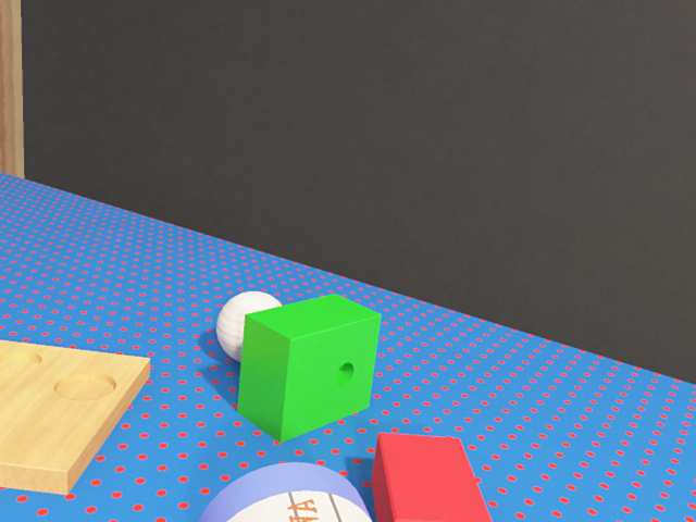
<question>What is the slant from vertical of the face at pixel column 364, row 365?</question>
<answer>about 0 degrees</answer>
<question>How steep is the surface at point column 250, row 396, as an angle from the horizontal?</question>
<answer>about 90 degrees</answer>
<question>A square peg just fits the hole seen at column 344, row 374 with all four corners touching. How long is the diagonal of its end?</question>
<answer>about 13 millimeters</answer>
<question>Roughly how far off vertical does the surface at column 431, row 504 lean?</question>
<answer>about 90 degrees</answer>
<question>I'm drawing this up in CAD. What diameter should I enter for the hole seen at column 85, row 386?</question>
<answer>about 29 millimeters</answer>
